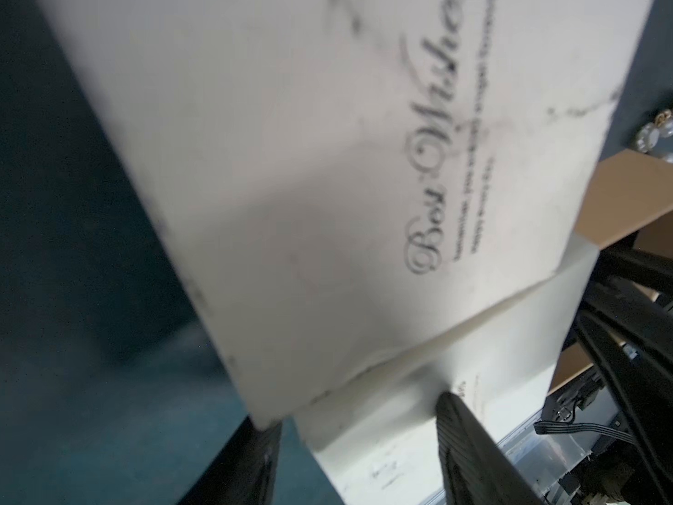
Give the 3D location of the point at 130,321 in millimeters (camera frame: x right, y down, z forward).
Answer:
(-57, 18, 93)

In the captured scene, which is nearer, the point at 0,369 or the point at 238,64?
the point at 238,64

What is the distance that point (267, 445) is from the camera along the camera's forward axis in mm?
84

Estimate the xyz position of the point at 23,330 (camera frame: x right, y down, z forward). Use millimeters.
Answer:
(-77, 18, 84)

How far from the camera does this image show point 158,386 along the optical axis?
0.350 ft

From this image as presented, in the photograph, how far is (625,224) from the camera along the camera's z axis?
11.7 centimetres

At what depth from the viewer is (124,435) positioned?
0.364ft

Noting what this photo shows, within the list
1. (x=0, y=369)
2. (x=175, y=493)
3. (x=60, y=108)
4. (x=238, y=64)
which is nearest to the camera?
(x=238, y=64)

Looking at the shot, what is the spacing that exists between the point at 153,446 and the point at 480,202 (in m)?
0.133

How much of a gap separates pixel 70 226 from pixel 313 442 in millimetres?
72

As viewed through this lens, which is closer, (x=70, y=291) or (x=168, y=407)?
(x=70, y=291)

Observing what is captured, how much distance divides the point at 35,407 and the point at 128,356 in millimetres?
26

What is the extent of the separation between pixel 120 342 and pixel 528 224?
111 millimetres

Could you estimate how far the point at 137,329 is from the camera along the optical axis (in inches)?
3.72

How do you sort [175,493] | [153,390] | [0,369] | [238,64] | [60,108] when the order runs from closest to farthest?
[238,64]
[60,108]
[0,369]
[153,390]
[175,493]

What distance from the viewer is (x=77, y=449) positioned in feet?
0.351

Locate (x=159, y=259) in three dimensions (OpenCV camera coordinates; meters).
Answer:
(-0.047, 0.002, 0.088)

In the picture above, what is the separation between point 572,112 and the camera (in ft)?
0.165

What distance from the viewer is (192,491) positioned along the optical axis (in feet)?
0.214

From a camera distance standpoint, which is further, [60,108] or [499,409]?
[499,409]

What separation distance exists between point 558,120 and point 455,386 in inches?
2.63

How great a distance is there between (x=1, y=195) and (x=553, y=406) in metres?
0.352

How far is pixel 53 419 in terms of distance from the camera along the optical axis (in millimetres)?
99
